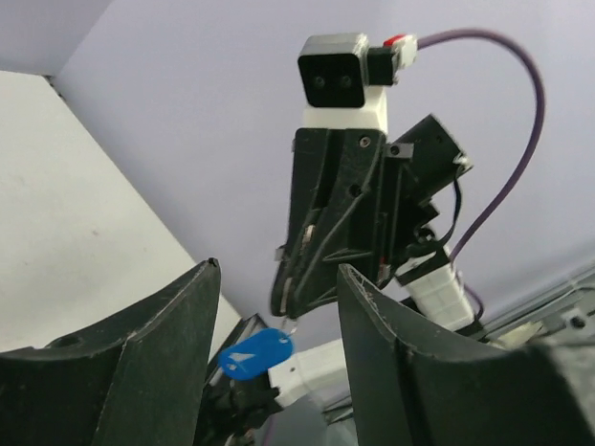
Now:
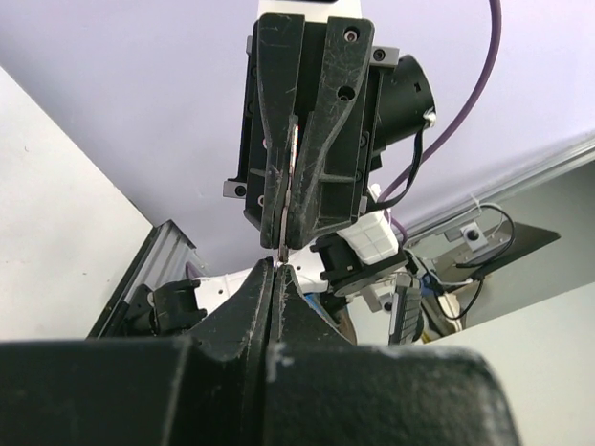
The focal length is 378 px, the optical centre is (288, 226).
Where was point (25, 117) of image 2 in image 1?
[147, 225]
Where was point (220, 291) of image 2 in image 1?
[292, 369]
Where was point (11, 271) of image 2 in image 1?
hidden
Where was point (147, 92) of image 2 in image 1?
[239, 201]
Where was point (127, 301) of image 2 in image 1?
[212, 383]
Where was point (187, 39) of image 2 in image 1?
[270, 157]
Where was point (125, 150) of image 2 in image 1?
[221, 251]
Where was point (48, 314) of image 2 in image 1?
hidden
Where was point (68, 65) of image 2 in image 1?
[182, 186]
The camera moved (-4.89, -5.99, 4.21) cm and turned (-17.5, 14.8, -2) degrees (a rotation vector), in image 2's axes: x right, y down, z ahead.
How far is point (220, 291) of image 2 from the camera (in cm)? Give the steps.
Same point in image 1: (292, 369)
Lens distortion: small
Corrected for the turn = (292, 369) rotated by (17.5, -14.8, 2) degrees = (192, 248)
Parallax in y = 248 - 291 = -43 px
Pixels from centre = 248 - 226 = 22 px
Depth = (focal length · move down - pixels from centre · move ahead) / parallax = (378 · (-5.99) - 22 · 4.21) / (-43) = (-2264.22 - 92.62) / (-43) = -2356.84 / (-43) = 54.8 cm
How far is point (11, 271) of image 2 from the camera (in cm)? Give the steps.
Same point in image 1: hidden, so can't triangulate
Depth by eye ≈ 48.2 cm
